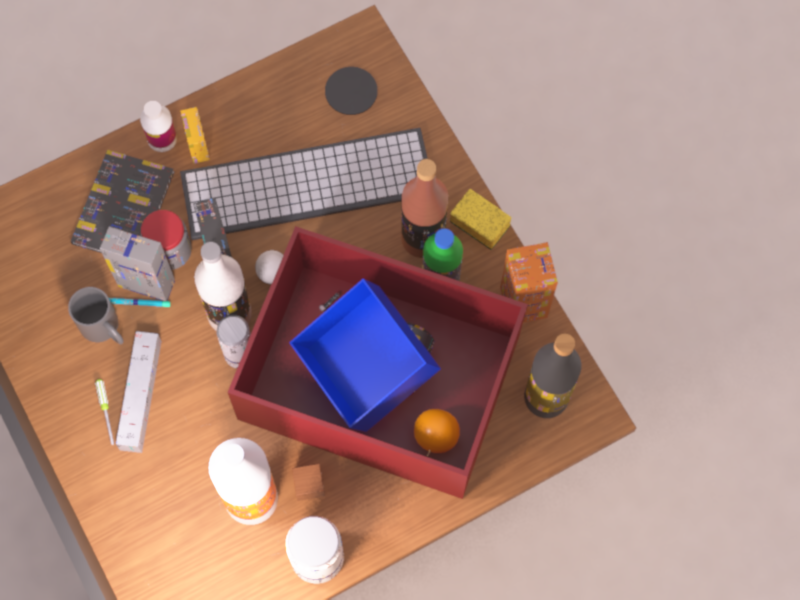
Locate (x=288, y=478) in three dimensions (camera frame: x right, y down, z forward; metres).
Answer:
(-0.185, 0.296, 2.598)

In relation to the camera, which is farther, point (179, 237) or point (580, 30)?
point (580, 30)

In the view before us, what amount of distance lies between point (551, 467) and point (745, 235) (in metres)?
1.174

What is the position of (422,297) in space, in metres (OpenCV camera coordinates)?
(0.038, -0.004, 2.645)

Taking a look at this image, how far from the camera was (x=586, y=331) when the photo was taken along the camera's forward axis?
3.485 m

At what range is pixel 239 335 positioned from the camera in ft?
8.328

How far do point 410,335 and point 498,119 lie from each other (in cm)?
124.7

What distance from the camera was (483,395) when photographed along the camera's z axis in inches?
104.07

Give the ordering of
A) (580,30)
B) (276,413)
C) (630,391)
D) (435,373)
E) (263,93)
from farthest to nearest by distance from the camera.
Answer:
(580,30) → (630,391) → (263,93) → (435,373) → (276,413)

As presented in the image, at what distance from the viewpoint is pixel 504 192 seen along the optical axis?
3594mm

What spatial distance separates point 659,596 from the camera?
329.4 cm

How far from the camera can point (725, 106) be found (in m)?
3.668

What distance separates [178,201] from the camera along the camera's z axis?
2759 mm

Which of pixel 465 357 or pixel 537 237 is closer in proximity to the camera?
pixel 465 357

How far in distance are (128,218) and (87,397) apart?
325 millimetres

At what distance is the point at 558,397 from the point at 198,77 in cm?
154.0

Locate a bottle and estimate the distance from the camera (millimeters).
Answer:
[443,254], 2555 millimeters

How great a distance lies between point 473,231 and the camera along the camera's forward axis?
271.1 centimetres

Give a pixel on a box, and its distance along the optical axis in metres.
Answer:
[530, 279], 2.520 metres
